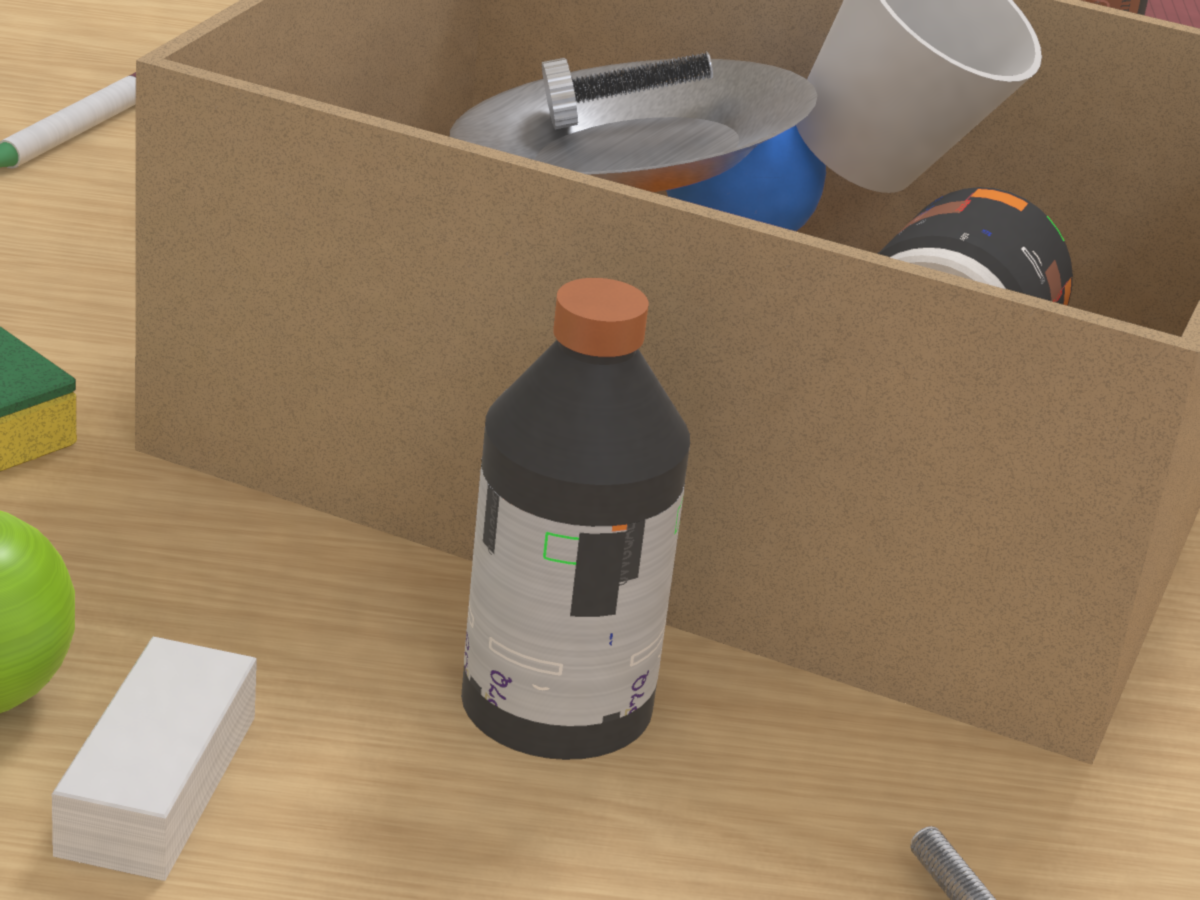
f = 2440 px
Give an estimate of the distance between the cup at pixel (910, 84) and the bottle at pixel (575, 537). Report lengths in cm. About 29.3 cm apart.
Is the separation between the cup at pixel (910, 84) and the camera under 50 cm? no
Give me the range from the camera to the bottle at pixel (575, 537). Report lengths in cm. About 80.1 cm.
Tell me the distance from the viewpoint to the block at pixel (154, 759). Report lengths in cm. It's about 78.5 cm away.
Relative to the camera, is the spot at (742, 545) farther off than the plate at pixel (648, 124)? no
quick q: the spot at (91, 306) under 200 cm from the cam? yes
I want to know how far the spot at (681, 357) is from the camera. Report lengths in cm. About 86.9 cm.
